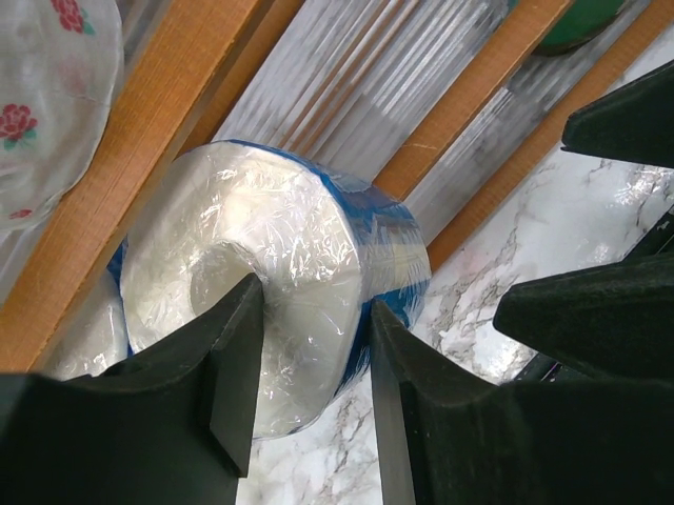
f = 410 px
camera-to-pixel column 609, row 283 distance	3.0 inches
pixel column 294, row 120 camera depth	16.3 inches
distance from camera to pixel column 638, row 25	11.8 inches
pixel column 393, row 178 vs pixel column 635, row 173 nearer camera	Pixel column 393, row 178
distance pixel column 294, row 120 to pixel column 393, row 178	8.7 inches
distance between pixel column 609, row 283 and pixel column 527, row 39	7.0 inches
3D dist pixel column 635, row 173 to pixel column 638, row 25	4.2 inches
